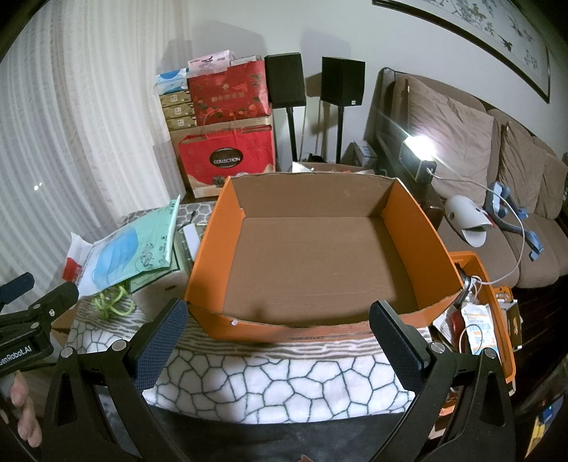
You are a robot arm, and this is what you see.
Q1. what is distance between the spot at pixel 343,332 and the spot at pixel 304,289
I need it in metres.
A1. 0.11 m.

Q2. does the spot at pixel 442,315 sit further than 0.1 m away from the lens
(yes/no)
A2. Yes.

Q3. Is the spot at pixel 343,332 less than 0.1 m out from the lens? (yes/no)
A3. No.

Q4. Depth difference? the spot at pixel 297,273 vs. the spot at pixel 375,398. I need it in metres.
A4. 0.14 m.

